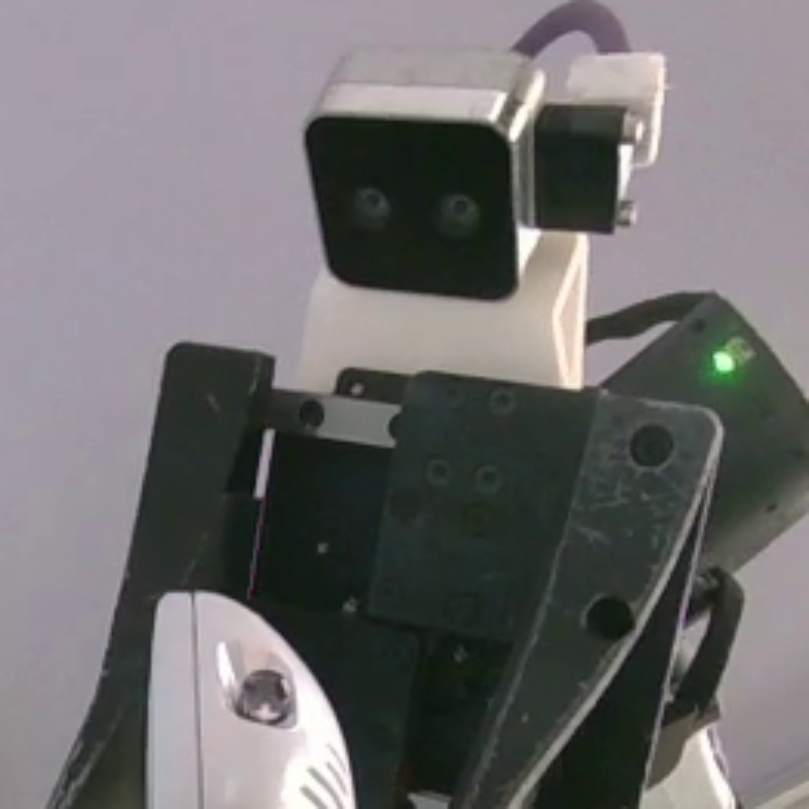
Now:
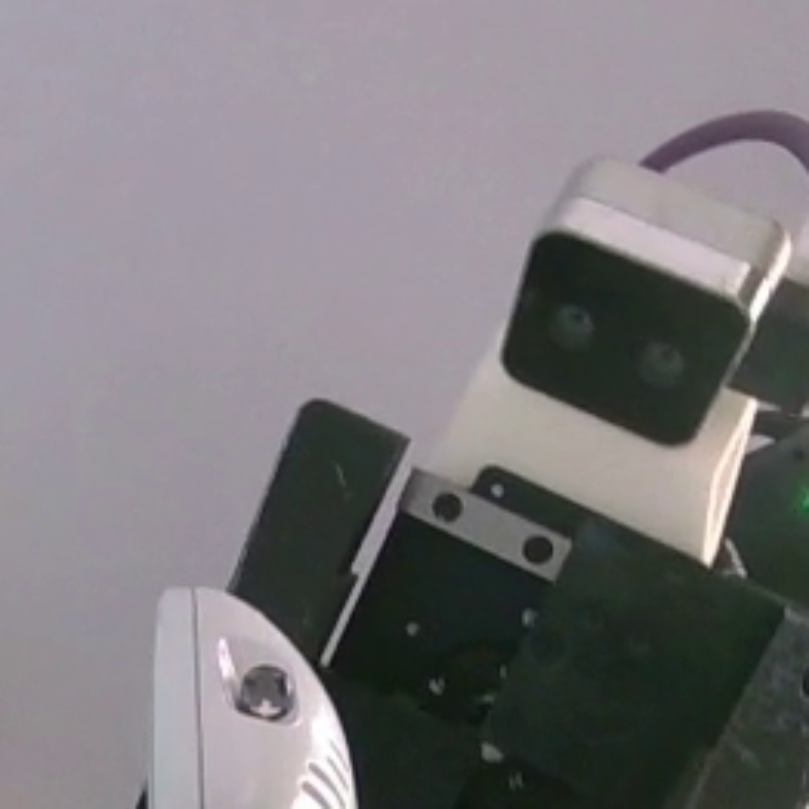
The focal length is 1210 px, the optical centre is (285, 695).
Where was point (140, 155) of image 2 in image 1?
[32, 232]
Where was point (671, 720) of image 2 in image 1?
moved
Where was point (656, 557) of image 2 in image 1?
moved
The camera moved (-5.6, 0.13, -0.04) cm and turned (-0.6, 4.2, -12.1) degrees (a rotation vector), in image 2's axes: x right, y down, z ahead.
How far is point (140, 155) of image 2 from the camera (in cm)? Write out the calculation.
In image 1: (32, 232)
Lens distortion: small
Without the rotation = (32, 232) rotated by (0.6, -4.2, 12.1) degrees = (44, 157)
Parallax in x = 44 - 140 = -96 px
Pixels from centre = 44 - 285 = -241 px
Depth = (focal length × move right - pixels from centre × move ahead) / parallax = (1210 × (-5.6) - (-241) × (-0.04)) / (-96) = (-6776 - 9.64) / (-96) = -6785.64 / (-96) = 70.7 cm
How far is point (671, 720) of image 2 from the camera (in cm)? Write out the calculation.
In image 1: it moved, so can't triangulate
Estimated depth ≈ 23.3 cm
